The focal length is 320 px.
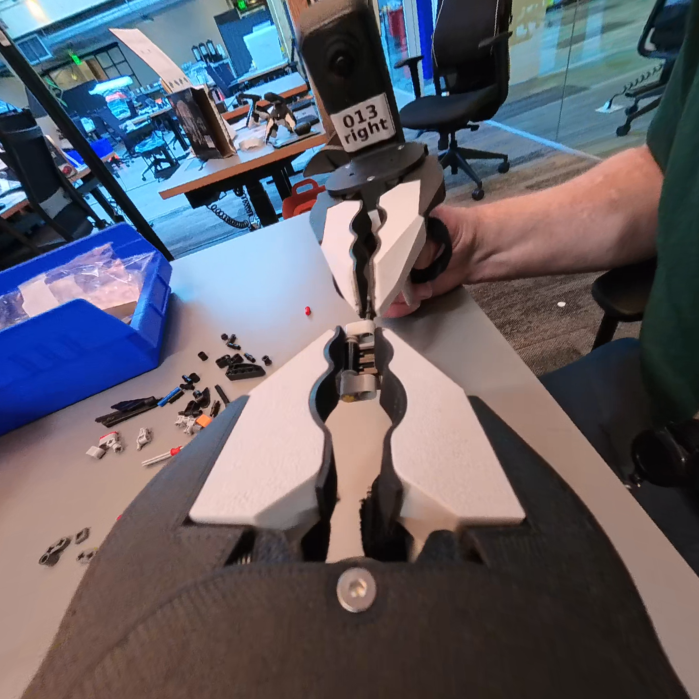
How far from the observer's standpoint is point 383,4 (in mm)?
4177

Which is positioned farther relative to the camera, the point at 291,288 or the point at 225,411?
the point at 291,288

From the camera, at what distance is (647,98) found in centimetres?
228.5

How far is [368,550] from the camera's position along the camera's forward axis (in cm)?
17.8

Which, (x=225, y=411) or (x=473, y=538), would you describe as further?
(x=225, y=411)

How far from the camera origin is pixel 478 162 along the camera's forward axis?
242.9cm

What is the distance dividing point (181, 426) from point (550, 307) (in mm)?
1372

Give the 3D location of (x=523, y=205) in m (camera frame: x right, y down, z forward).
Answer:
(0.158, -0.129, 0.295)

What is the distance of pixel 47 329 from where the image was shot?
0.30m

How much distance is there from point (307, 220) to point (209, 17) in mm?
6659

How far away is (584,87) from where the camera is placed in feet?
9.42

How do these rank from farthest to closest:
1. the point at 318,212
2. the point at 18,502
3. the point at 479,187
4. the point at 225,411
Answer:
the point at 479,187, the point at 18,502, the point at 318,212, the point at 225,411

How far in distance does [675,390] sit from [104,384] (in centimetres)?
50.7

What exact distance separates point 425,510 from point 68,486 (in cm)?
34.8

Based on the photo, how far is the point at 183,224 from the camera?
3327 mm

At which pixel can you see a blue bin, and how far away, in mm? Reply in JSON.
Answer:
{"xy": [65, 333], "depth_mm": 311}

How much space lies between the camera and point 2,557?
0.25 m

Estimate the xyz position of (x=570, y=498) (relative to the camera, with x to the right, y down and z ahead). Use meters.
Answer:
(0.045, 0.031, 0.064)
